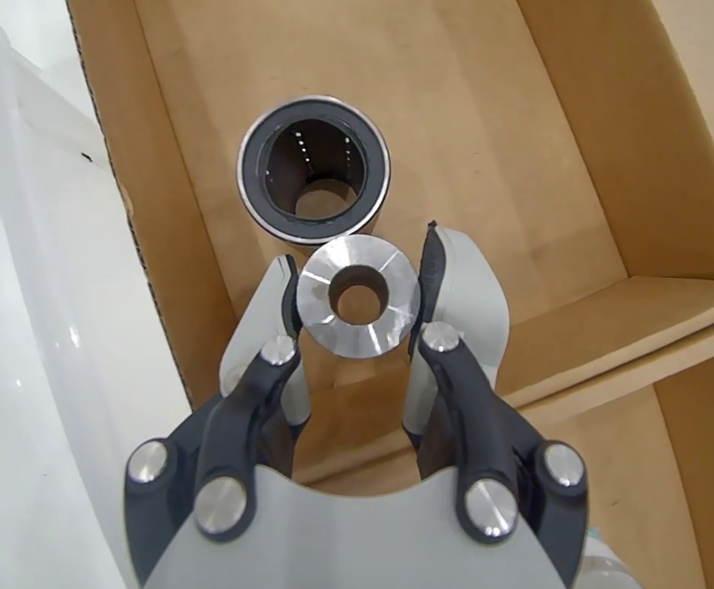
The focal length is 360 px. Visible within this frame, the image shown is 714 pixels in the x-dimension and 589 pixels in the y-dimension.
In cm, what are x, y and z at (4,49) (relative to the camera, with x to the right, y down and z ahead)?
(-10.3, -7.0, 9.4)

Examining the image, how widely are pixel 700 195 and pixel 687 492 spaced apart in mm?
164

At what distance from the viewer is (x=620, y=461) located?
7.31 inches

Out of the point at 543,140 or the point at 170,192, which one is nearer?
the point at 170,192

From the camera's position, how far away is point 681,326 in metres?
0.12

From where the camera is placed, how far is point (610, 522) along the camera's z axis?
0.614 ft

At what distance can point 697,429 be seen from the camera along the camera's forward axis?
16.5 cm

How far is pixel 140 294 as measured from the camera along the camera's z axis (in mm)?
133

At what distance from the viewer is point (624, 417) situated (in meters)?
0.18

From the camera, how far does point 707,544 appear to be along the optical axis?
180 mm

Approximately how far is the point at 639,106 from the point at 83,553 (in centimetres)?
34.8

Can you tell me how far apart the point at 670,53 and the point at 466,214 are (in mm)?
103

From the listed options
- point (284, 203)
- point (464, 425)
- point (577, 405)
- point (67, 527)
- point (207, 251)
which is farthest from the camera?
point (67, 527)

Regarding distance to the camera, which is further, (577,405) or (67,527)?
(67,527)

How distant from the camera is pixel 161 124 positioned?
16.9cm

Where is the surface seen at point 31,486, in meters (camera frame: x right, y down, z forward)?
(-0.174, 0.103, 0.197)

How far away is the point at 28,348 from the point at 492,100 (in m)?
0.28
